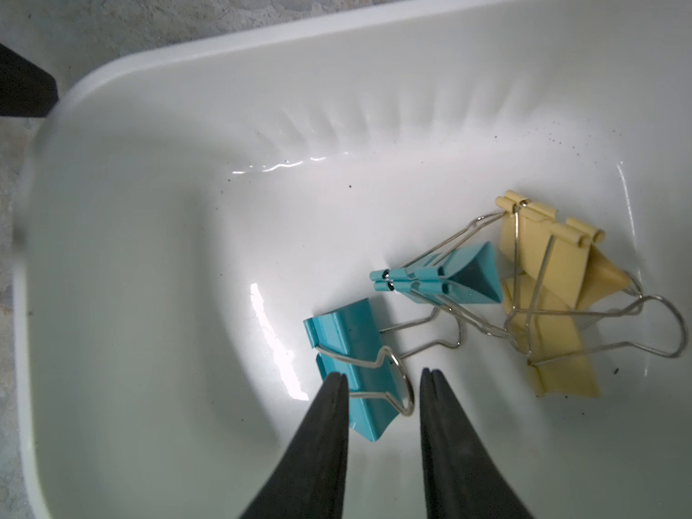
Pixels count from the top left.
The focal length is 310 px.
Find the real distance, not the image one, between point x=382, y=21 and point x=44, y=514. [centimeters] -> Roughly 17.9 centimeters.
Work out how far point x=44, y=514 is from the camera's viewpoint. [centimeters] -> 10.7 centimeters from the camera.
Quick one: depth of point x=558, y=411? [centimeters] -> 12.5 centimeters, roughly.
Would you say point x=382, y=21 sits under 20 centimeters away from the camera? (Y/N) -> Y
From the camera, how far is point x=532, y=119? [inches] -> The camera is 5.4 inches from point x=532, y=119.
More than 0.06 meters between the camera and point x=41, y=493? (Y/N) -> Y
